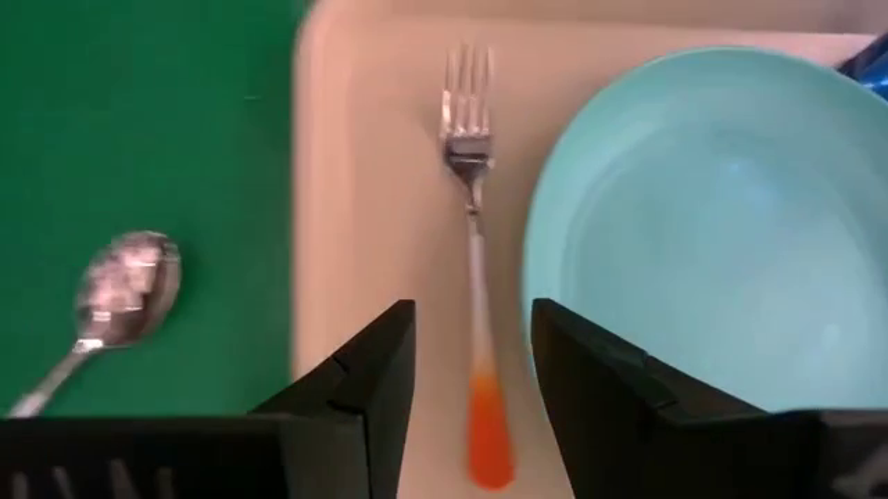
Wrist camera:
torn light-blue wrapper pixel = Torn light-blue wrapper not visible
